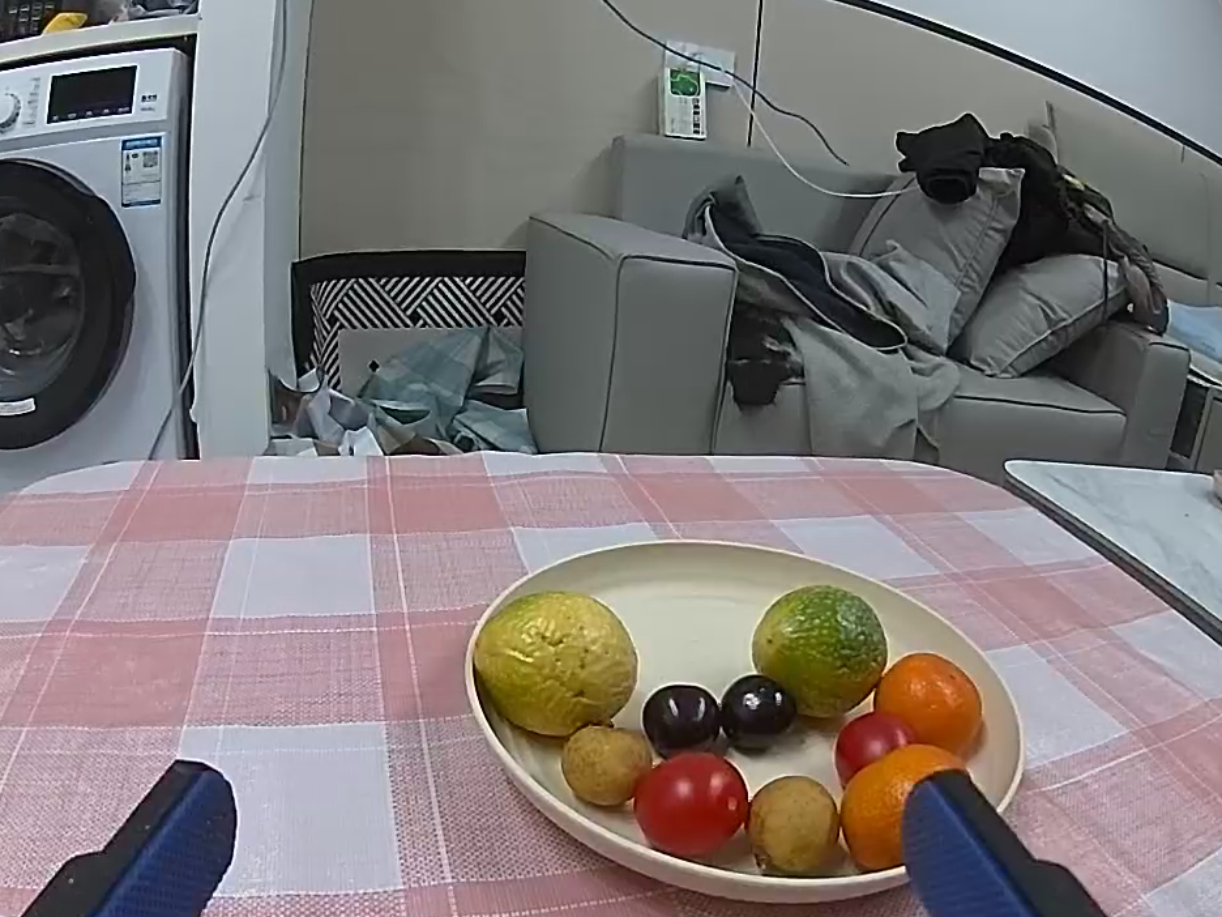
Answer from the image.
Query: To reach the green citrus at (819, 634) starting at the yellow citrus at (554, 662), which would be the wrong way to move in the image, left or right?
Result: left
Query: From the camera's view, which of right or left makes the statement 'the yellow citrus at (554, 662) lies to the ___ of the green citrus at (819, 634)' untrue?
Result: right
